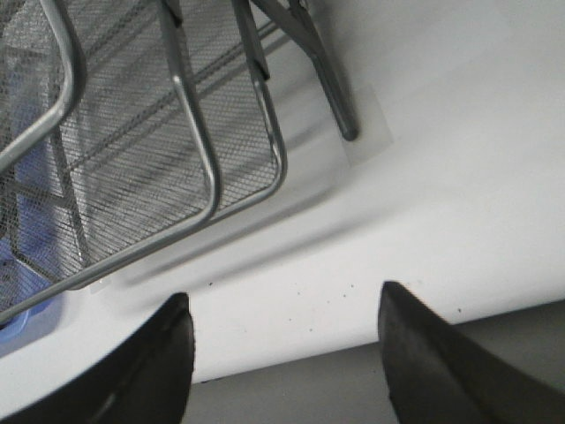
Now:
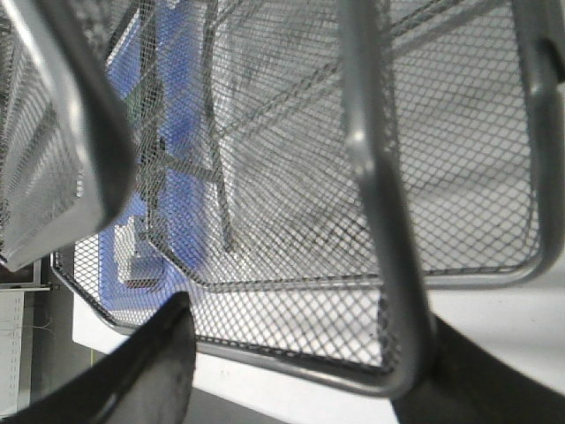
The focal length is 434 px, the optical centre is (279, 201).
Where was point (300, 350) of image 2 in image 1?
moved
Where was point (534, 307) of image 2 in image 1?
[295, 225]
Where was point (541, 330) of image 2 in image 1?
[300, 237]
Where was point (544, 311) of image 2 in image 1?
[300, 225]
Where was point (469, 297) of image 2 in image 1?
[263, 233]
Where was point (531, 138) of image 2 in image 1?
[260, 108]
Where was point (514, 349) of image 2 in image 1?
[289, 254]
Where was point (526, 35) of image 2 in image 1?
[249, 60]
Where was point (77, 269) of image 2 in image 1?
out of view
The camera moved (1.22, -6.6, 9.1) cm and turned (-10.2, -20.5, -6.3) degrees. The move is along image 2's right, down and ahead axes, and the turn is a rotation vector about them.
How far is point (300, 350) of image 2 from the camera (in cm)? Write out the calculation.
Same point in image 1: it moved, so can't triangulate
Depth by eye ≈ 8.2 cm
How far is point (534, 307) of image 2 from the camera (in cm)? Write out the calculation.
Same point in image 1: (295, 225)
Lens distortion: small
Corrected for the turn = (295, 225) rotated by (10.2, 20.5, 6.3) degrees = (462, 156)
Parallax in y = 156 - 307 = -151 px
Pixels from centre = 156 - 201 = -45 px
Depth = (focal length × move down - pixels from centre × move ahead) / parallax = (434 × (-6.6) - (-45) × 9.1) / (-151) = (-2864.4 - (-409.5)) / (-151) = -2454.9 / (-151) = 16.3 cm
